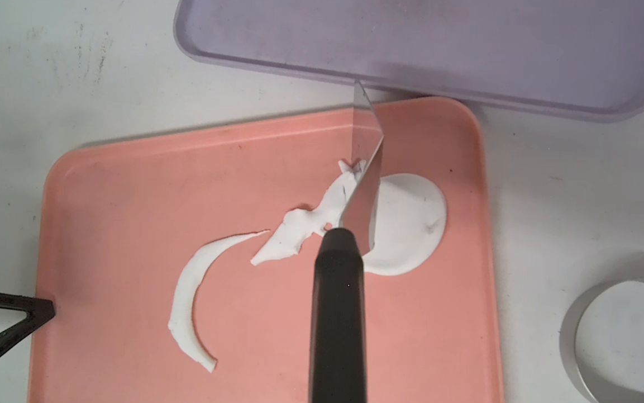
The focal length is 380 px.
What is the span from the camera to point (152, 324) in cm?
30.8

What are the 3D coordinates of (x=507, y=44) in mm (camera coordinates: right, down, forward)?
(138, -106, 292)

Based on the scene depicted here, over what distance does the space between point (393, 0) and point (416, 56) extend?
51mm

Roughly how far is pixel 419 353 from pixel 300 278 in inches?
3.98

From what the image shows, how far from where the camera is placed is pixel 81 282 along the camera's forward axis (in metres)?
0.336

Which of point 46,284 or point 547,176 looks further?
point 46,284

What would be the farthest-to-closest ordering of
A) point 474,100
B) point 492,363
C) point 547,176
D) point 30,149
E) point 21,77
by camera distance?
point 21,77 > point 30,149 > point 474,100 > point 547,176 > point 492,363

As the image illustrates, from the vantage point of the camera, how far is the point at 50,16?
0.422 meters

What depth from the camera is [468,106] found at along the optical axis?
28.9 centimetres

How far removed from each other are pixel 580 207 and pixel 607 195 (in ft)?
0.061

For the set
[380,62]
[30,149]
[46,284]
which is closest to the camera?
[380,62]

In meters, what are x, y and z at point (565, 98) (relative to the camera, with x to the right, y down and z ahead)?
(0.172, -0.066, 0.272)

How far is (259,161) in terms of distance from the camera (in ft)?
1.045

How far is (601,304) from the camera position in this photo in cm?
23.4

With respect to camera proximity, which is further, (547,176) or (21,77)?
(21,77)

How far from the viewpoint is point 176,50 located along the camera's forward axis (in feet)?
1.211

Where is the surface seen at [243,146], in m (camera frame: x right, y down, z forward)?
(-0.065, -0.041, 0.326)

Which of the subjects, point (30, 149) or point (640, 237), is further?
point (30, 149)

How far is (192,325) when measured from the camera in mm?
299

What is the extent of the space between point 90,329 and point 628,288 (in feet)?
1.353

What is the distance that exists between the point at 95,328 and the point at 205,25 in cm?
27.0

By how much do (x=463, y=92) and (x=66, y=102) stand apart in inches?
14.60

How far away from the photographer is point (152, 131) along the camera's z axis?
0.355 metres
